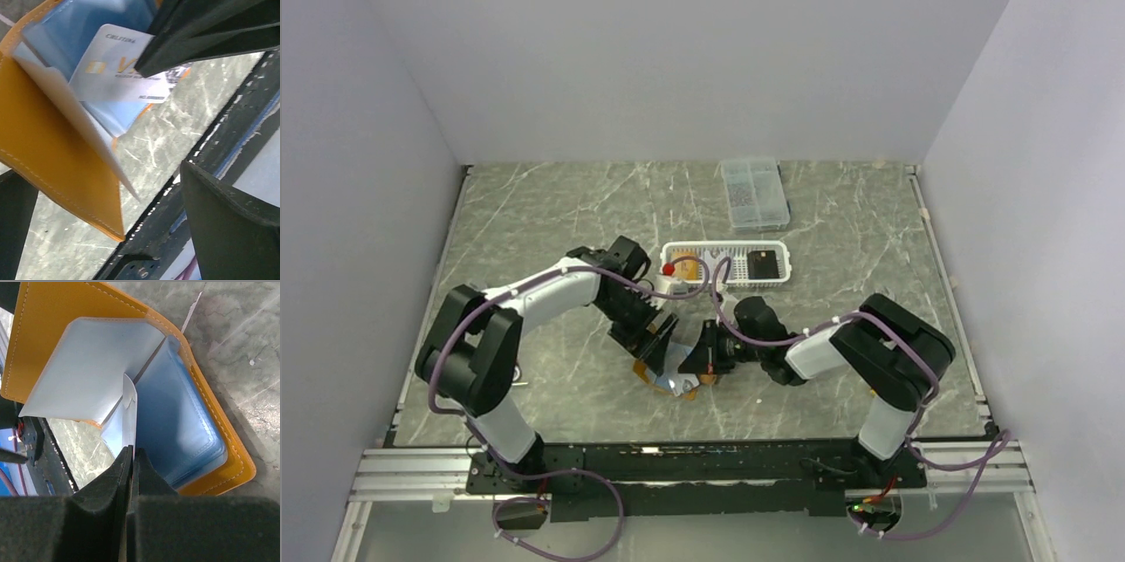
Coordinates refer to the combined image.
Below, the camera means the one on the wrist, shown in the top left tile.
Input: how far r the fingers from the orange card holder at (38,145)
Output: roughly 5.2 cm
